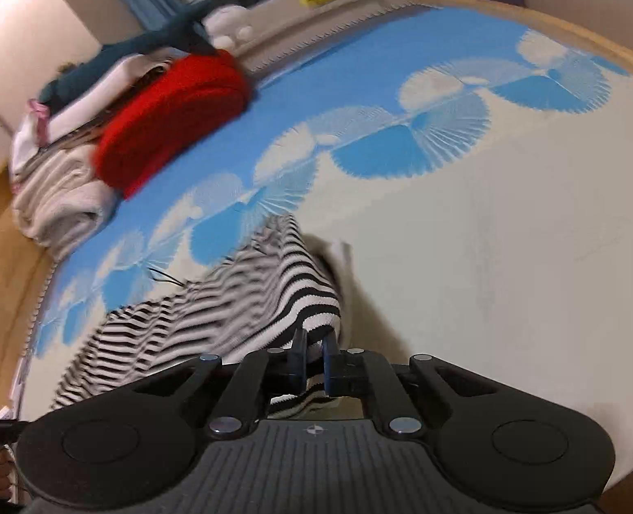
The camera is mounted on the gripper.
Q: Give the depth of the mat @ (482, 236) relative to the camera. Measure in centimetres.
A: Its depth is about 26 centimetres.
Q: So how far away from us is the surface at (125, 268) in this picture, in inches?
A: Somewhere near 24 inches.
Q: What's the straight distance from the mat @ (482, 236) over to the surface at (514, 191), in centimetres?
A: I get 7 centimetres.
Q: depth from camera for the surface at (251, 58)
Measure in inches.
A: It's roughly 42 inches from the lens.
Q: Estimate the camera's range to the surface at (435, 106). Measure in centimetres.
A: Somewhere near 41 centimetres.
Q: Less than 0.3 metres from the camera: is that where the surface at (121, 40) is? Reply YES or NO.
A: NO
